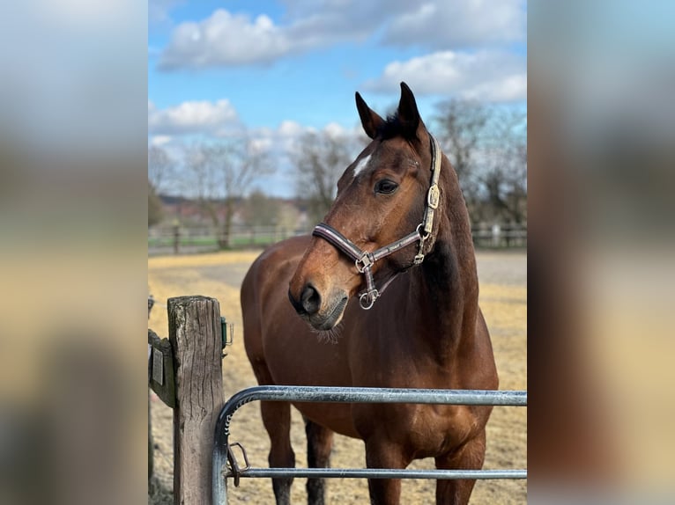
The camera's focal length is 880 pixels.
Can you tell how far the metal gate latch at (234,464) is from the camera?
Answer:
The camera is 2.56 m from the metal gate latch at (234,464).
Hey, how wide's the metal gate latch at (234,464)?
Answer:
It's about 0.06 m across.
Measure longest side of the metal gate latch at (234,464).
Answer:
around 0.13 m
